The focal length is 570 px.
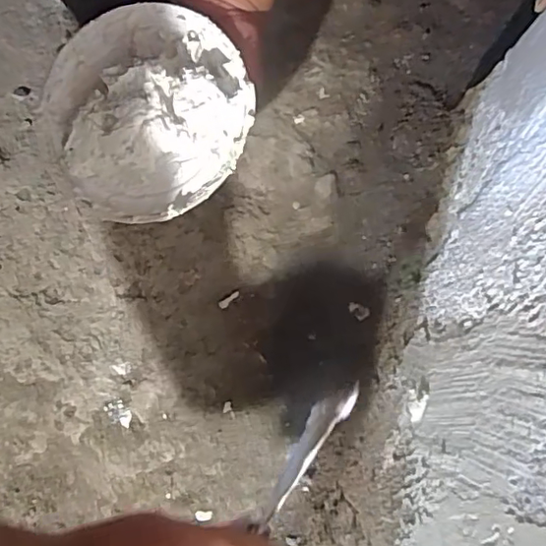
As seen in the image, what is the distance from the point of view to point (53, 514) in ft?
1.426

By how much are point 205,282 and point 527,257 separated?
0.877 feet

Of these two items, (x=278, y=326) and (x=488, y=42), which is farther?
(x=488, y=42)

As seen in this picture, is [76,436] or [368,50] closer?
[76,436]

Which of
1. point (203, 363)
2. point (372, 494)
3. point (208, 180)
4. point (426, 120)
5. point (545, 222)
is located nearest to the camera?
point (545, 222)

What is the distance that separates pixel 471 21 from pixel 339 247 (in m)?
0.266

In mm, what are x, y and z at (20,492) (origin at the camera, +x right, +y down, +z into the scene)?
(-206, 177, 434)

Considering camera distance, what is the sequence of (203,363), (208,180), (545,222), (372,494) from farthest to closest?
(203,363)
(208,180)
(372,494)
(545,222)

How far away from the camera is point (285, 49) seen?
55.6cm

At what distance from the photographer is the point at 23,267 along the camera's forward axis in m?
0.471

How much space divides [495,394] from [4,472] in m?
0.370

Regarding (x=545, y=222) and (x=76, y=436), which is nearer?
(x=545, y=222)

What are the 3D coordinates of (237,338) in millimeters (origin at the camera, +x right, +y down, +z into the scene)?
(-33, 57, 487)

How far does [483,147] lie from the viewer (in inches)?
17.01

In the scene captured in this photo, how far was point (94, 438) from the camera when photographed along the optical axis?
454 mm

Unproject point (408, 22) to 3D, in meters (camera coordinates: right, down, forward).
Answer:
(0.129, -0.247, 0.577)

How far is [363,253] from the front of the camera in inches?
20.51

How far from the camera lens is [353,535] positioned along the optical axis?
38.9 cm

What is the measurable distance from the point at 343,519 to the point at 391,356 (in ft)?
0.410

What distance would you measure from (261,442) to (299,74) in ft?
1.117

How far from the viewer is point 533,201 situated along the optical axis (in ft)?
1.047

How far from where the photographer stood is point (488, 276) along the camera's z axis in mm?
341

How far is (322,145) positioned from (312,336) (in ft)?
0.588
